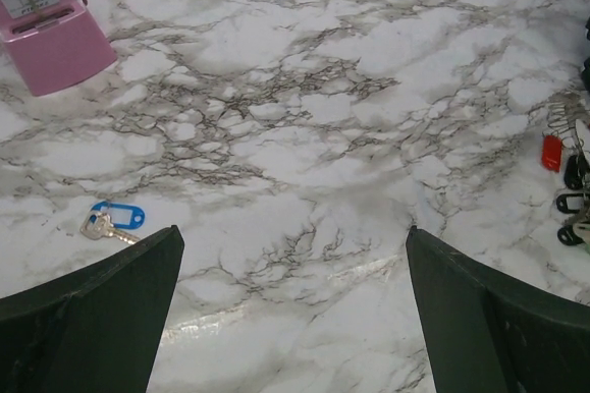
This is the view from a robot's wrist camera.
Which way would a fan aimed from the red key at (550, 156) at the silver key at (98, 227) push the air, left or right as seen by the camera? Left.
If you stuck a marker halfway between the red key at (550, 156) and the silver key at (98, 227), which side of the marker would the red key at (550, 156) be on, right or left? Right.
